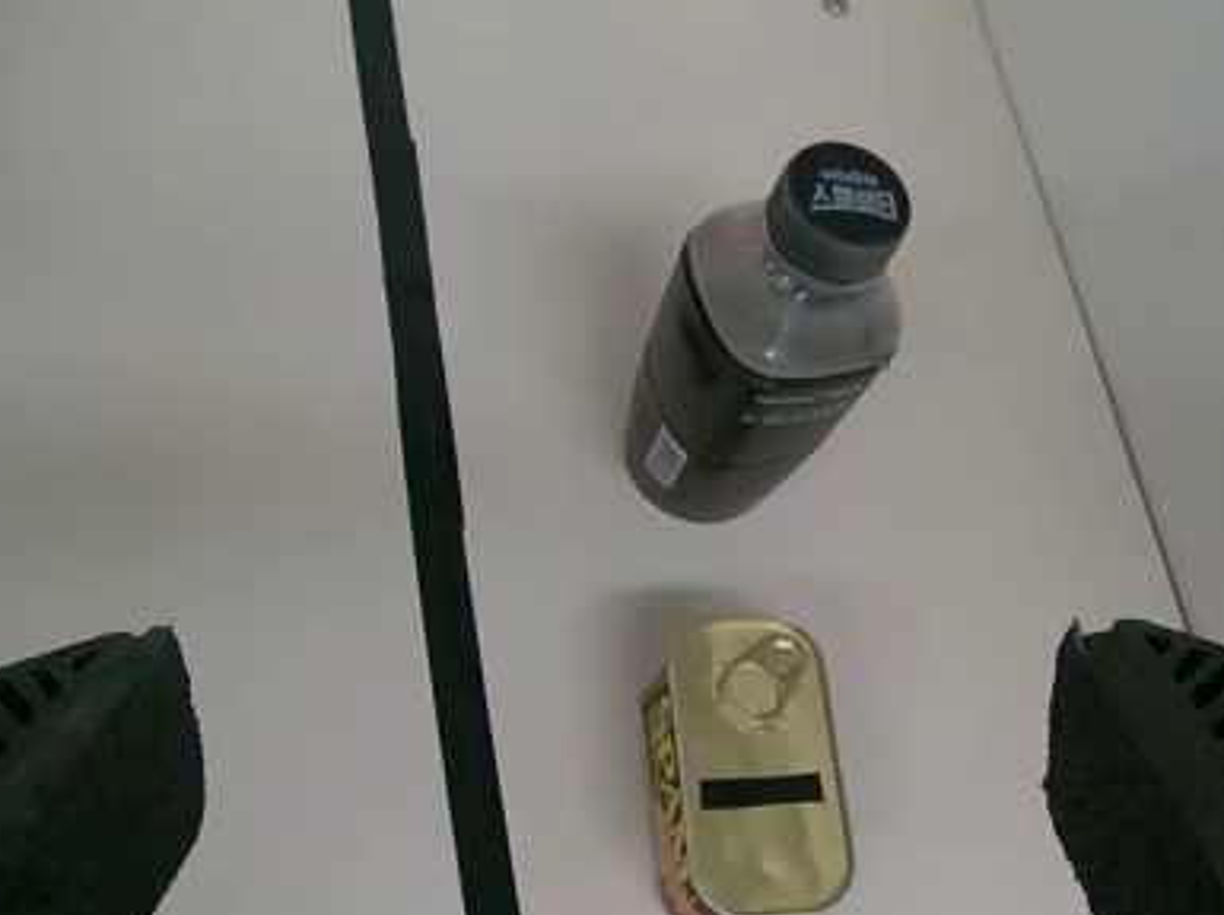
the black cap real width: 3.9 centimetres
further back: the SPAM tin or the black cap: the SPAM tin
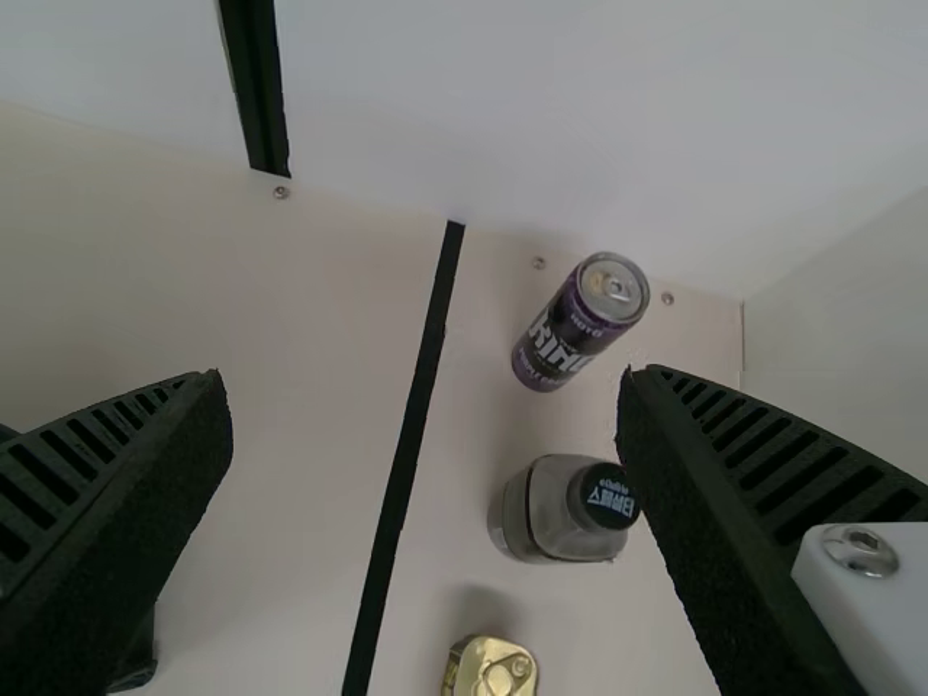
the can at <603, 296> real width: 5.2 centimetres
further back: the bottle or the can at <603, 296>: the can
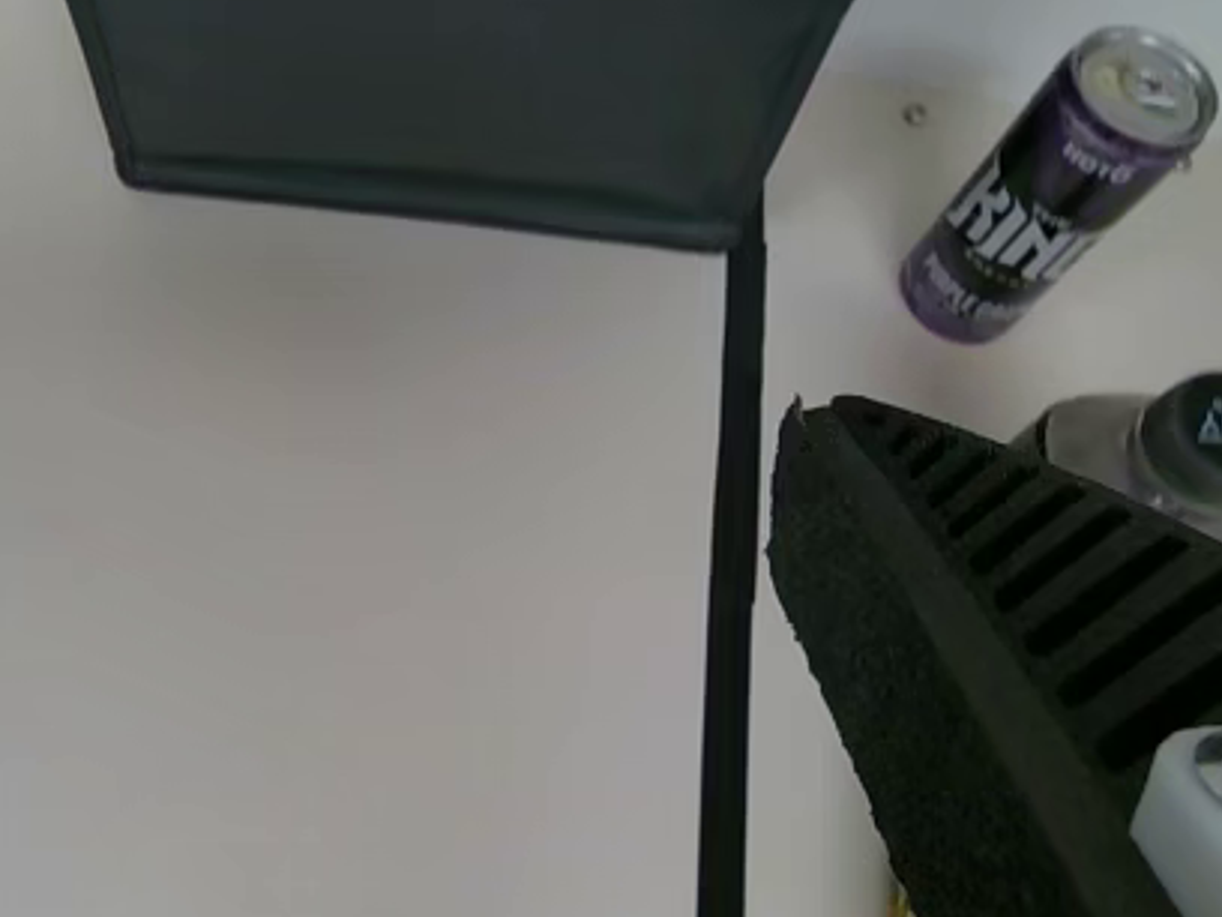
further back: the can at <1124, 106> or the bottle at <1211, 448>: the can
